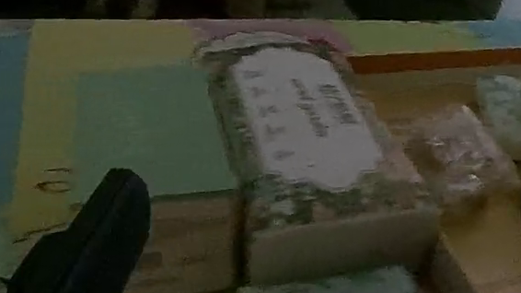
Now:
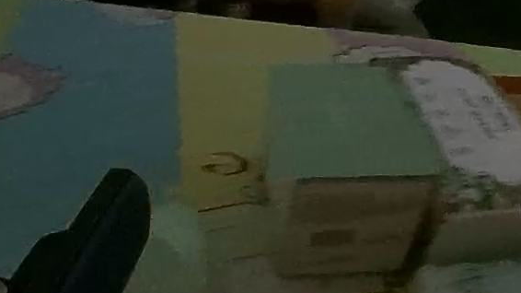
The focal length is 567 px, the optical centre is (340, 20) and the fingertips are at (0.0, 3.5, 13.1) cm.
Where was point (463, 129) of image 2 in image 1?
[287, 128]
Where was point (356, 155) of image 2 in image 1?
[143, 170]
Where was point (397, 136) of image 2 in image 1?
[195, 147]
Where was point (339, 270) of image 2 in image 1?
out of view
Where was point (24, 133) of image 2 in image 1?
out of view
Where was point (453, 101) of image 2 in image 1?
[284, 95]
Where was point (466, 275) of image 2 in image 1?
out of view
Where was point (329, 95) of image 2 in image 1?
[134, 104]
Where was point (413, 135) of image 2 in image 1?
[215, 144]
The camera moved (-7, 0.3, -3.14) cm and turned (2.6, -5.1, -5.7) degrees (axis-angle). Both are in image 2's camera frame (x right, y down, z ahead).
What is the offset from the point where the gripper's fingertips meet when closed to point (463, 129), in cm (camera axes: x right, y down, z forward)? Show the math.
Same point in image 1: (287, 128)
Lens distortion: small
Corrected for the turn = (287, 128) rotated by (-2.6, 5.1, 5.7) degrees = (326, 151)
Shift in x = 326 - 463 = -137 px
Pixels from centre = 326 - 340 = -14 px
Depth = (focal length * move right - pixels from centre * move ahead) / shift = (567 * (-7) - (-14) * (-3.14)) / (-137) = (-3969 - 43.96) / (-137) = -4012.96 / (-137) = 29.3 cm
Right of the camera: about 6.5 cm
Down from the camera: about 5.8 cm
Offset = (right, down, depth) - fingertips = (6.5, 5.8, 29.3) - (0.0, 3.5, 13.1) = (6.5, 2.3, 16.2) cm
Between the fingers? no
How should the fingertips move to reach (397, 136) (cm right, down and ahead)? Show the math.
Same point in image 1: (195, 147)
Lens distortion: small
Corrected for the turn = (195, 147) rotated by (-2.6, 5.1, 5.7) degrees = (233, 159)
Shift in x = 233 - 397 = -164 px
Pixels from centre = 233 - 340 = -107 px
Depth = (focal length * move right - pixels from centre * move ahead) / shift = (567 * (-7) - (-107) * (-3.14)) / (-164) = (-3969 - 335.98) / (-164) = -4304.98 / (-164) = 26.2 cm
Right of the camera = (x - centre x) * depth / focal length = (397 - 340) * 26.2 / 567 = 2.6 cm
Down from the camera = (y - centre y) * depth / focal length = (136 - 20) * 26.2 / 567 = 5.4 cm
Offset = (right, down, depth) - fingertips = (2.6, 5.4, 26.2) - (0.0, 3.5, 13.1) = (2.6, 1.9, 13.1) cm
Between the fingers? no
